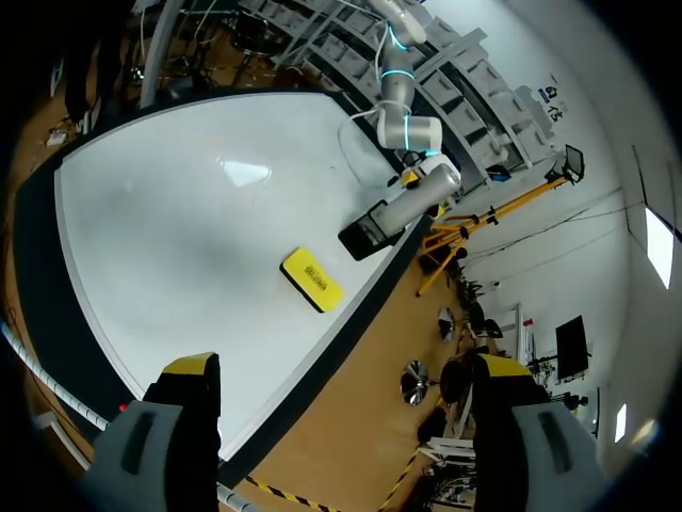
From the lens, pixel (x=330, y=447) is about 965 mm away.
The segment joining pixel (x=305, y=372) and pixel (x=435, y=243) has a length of 1891 mm.
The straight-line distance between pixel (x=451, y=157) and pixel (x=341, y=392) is 2156 mm.
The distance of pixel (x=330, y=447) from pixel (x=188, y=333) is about 1229 mm.
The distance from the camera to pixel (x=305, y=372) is 317 mm.
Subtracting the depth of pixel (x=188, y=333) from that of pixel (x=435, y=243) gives 1725 mm.
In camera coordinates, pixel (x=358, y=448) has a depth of 1052 mm.
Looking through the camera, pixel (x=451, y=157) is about 1832 mm away.
